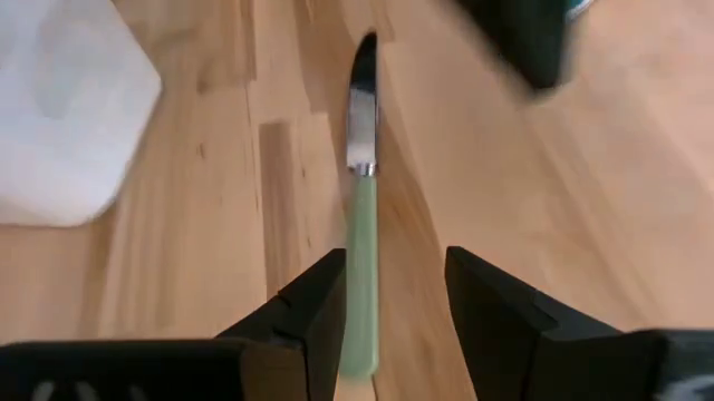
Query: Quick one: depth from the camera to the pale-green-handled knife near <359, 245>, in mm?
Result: 182 mm.
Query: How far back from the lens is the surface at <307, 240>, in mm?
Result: 191 mm.
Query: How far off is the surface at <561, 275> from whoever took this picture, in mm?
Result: 167 mm.
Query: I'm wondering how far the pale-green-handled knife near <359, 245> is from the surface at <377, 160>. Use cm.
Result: 5.3 cm.
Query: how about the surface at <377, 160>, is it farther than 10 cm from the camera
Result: Yes.
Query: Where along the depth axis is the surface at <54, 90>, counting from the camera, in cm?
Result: 17.2 cm.
